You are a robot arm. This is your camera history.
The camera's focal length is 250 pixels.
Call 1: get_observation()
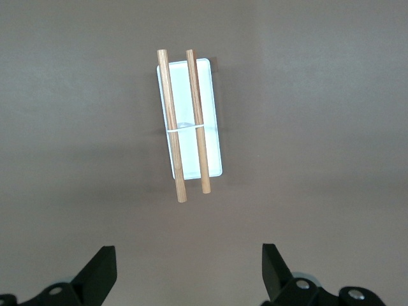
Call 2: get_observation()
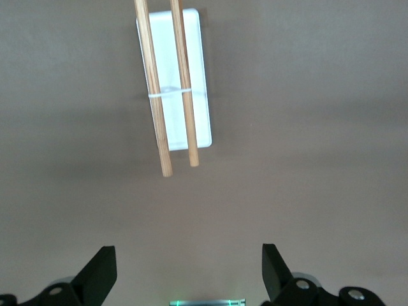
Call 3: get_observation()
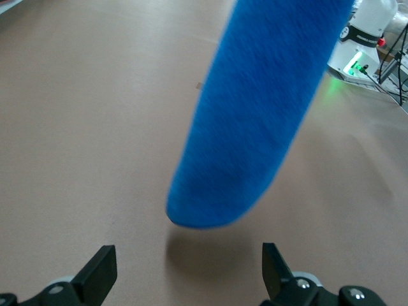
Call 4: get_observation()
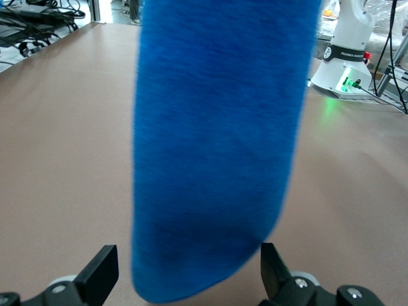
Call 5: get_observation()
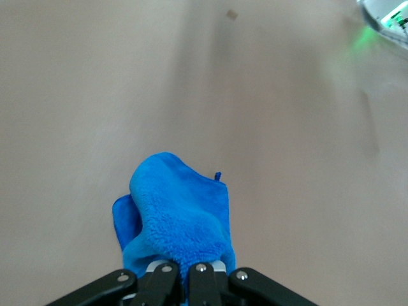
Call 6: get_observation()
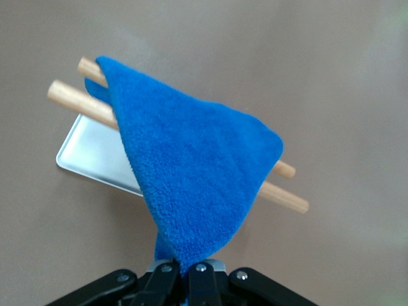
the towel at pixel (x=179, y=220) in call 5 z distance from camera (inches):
6.2
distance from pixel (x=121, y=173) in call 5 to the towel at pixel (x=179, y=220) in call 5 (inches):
8.4
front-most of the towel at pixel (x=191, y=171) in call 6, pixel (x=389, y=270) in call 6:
towel at pixel (x=191, y=171) in call 6
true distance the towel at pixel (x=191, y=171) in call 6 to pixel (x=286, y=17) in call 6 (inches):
17.6
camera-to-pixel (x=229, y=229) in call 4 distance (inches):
5.5
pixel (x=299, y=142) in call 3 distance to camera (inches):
21.1
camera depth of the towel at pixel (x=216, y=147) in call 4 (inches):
4.8
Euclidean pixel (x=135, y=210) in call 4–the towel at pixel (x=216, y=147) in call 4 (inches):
2.3
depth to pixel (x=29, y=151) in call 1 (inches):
20.7
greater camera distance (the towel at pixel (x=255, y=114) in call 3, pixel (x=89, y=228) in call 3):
pixel (x=89, y=228) in call 3
